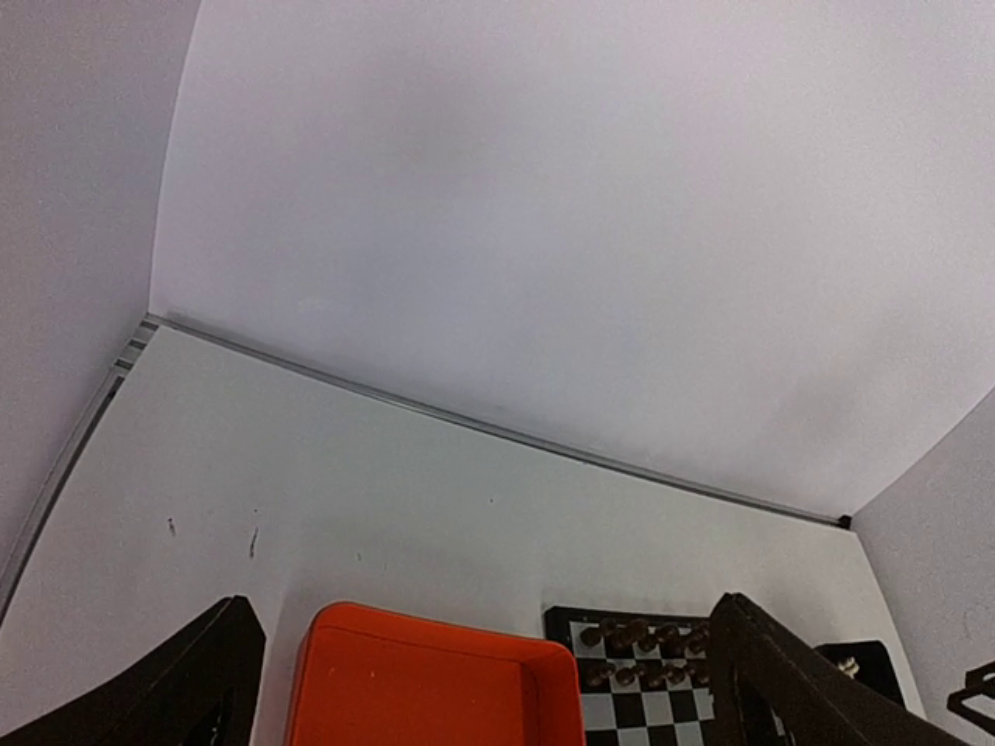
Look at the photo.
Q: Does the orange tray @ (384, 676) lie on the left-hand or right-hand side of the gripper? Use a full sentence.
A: Compared with the jaws, the orange tray @ (384, 676) is off to the left.
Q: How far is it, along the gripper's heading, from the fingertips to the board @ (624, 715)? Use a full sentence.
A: The along-axis distance from the fingertips to the board @ (624, 715) works out to 13.7 cm.
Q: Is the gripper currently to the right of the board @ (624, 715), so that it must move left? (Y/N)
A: N
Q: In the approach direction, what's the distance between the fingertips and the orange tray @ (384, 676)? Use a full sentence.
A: Along the gripper's pointing direction, the orange tray @ (384, 676) lies ahead of the fingertips by 13.4 cm.
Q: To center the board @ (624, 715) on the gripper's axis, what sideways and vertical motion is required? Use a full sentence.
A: To line the gripper up with the board @ (624, 715) in its own frame, it should move 11.4 cm right and 31.9 cm down.
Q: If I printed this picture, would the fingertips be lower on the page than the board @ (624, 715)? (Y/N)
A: N.
